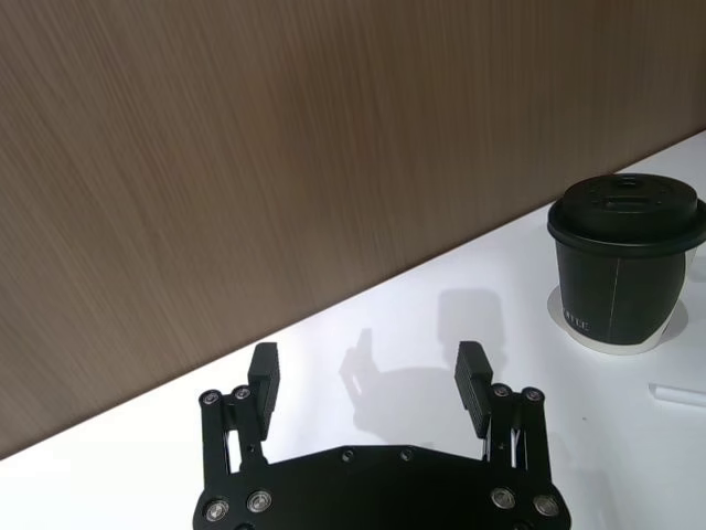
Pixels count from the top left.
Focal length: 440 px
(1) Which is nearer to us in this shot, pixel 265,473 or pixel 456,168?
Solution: pixel 265,473
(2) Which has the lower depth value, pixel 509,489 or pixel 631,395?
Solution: pixel 509,489
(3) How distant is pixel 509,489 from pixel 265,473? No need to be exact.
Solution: around 0.06 m
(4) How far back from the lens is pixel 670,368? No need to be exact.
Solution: around 0.27 m
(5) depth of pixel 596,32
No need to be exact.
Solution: around 0.45 m
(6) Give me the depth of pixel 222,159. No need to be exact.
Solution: around 0.33 m
